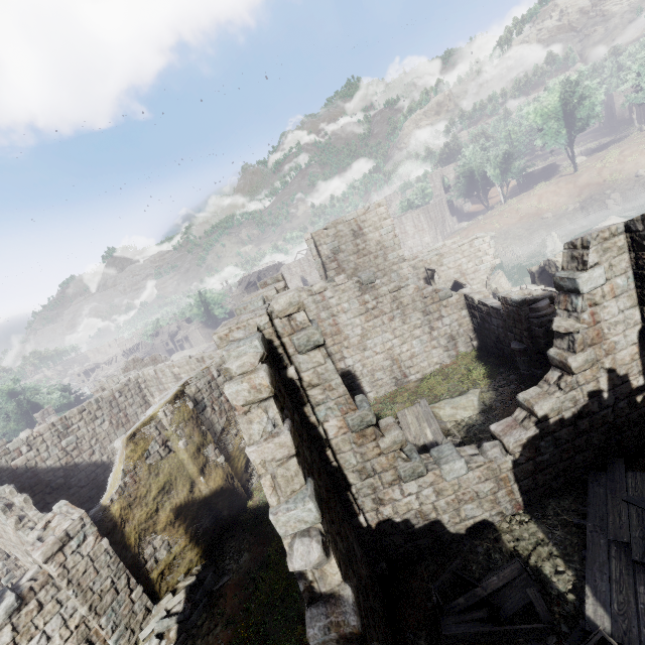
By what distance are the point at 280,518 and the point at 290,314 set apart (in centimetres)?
400

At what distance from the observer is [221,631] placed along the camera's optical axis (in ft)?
32.2

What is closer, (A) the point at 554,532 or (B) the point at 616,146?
(A) the point at 554,532

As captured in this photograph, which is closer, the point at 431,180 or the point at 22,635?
the point at 22,635

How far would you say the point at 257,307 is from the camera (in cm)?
822

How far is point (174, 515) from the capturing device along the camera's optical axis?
1222 centimetres

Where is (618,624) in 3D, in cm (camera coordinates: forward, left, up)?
(605, -555, -566)

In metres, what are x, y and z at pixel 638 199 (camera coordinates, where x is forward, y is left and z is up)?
(36.81, -36.06, 14.09)

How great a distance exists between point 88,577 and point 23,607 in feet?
4.59

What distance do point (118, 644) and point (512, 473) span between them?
12775mm

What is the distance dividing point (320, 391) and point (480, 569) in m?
6.08

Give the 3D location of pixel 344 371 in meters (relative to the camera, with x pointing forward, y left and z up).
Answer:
(17.50, -1.18, -2.65)

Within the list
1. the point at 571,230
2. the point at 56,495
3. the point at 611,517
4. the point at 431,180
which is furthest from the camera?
the point at 431,180

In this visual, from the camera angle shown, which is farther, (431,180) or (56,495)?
(431,180)

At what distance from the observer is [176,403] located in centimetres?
1311

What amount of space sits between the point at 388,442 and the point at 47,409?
38.8 meters

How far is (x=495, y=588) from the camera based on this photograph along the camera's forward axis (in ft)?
24.1

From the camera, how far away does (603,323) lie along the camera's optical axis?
26.4 ft

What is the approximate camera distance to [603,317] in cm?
802

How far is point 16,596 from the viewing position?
332 inches

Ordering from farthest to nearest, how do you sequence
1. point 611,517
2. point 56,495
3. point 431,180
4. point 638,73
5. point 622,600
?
point 431,180
point 638,73
point 56,495
point 611,517
point 622,600

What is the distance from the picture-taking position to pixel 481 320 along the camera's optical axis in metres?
16.5

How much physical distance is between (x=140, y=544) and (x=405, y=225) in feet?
151
